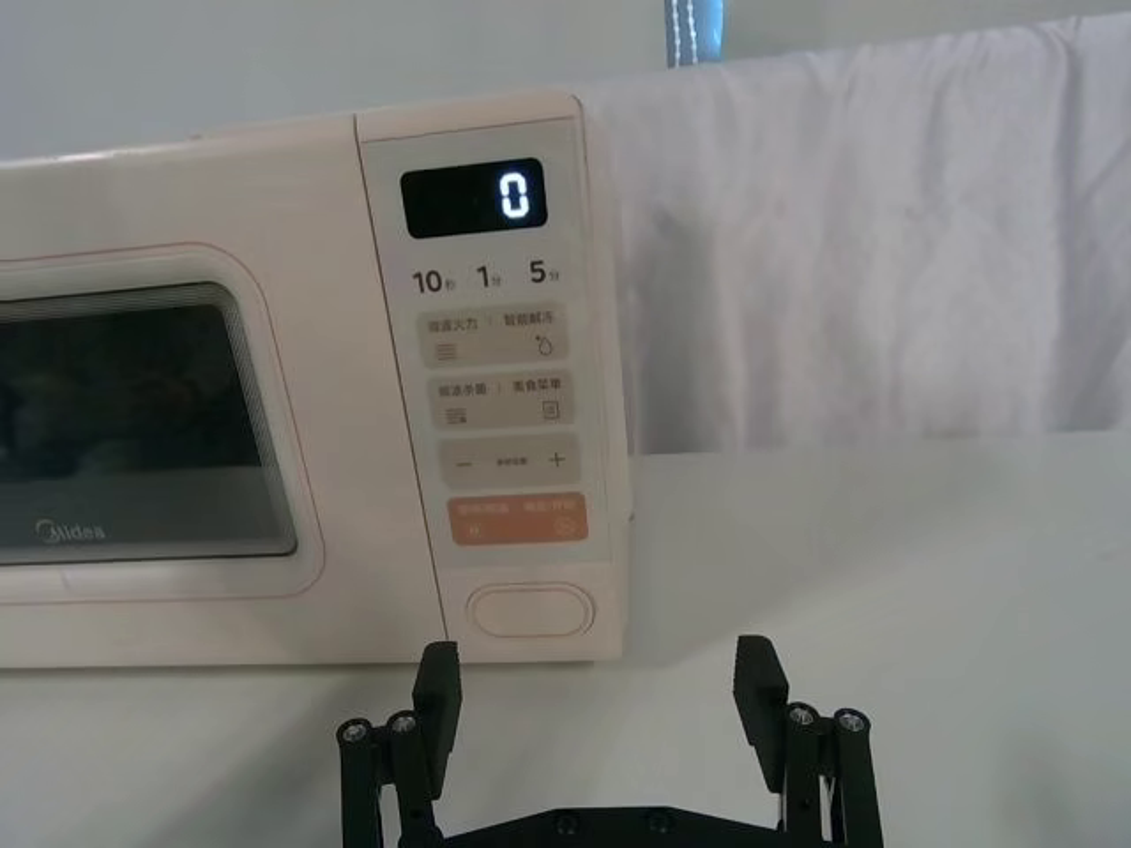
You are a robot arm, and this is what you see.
physical length of the button at (529, 613) (m) = 0.058
measured distance the button at (529, 613) to the white cloth at (849, 249) (m) = 0.447
camera depth of the white cloth at (849, 249) (m) = 0.591
